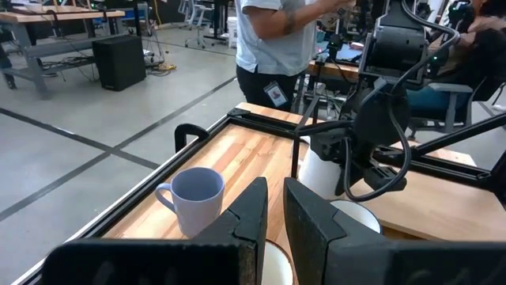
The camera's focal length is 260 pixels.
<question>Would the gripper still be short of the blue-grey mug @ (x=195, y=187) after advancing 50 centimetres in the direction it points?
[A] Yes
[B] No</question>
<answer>[B] No</answer>
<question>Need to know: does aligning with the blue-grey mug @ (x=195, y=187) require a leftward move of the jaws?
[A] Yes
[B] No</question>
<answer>[A] Yes</answer>
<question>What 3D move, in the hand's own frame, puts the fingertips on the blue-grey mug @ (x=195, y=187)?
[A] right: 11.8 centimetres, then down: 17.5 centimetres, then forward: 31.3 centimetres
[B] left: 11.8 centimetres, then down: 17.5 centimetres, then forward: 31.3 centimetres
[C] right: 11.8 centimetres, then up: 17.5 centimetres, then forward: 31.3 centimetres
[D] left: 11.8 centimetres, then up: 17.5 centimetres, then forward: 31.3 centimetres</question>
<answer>[B] left: 11.8 centimetres, then down: 17.5 centimetres, then forward: 31.3 centimetres</answer>
